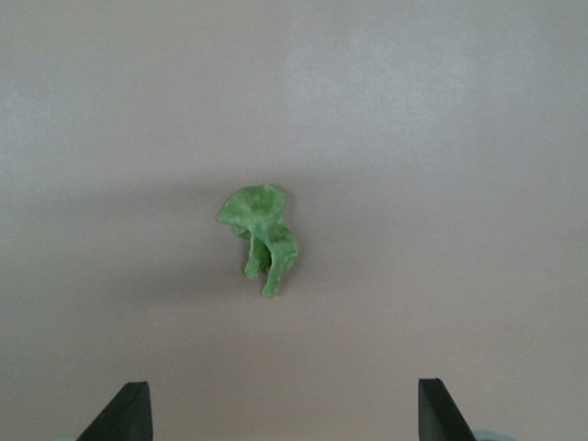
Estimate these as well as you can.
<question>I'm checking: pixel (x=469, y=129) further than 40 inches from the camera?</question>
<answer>No.</answer>
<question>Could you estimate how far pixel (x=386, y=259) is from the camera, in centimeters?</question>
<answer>52.4 centimeters.</answer>
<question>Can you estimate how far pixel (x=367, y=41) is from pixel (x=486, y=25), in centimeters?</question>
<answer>12.6 centimeters.</answer>
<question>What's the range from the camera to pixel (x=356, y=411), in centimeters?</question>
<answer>56.1 centimeters.</answer>
